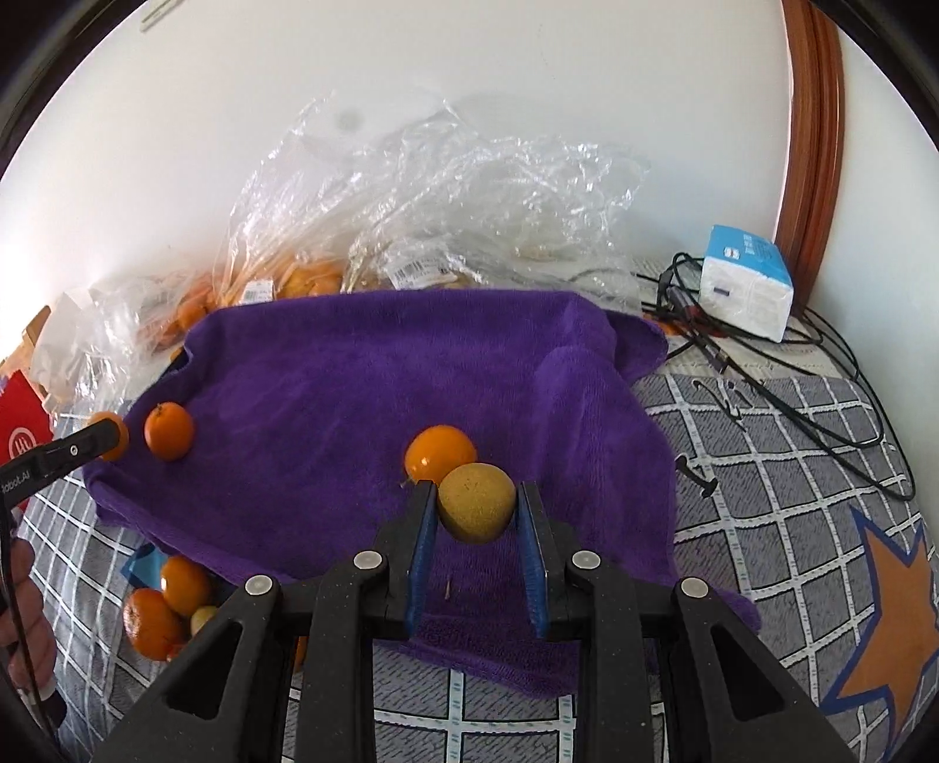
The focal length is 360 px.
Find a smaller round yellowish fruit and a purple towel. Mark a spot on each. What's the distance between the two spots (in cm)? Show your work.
Smaller round yellowish fruit: pixel (477, 493), depth ≈ 10.8 cm
Purple towel: pixel (308, 398), depth ≈ 22.5 cm
Offset across the image ≈ 11.7 cm
Depth offset = 22.5 − 10.8 = 11.7 cm
Distance = √(offset across the image² + depth offset²) = √(11.7² + 11.7²) = 16.5 cm
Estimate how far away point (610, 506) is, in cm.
12.7
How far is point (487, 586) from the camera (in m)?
0.136
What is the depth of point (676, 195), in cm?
31.9
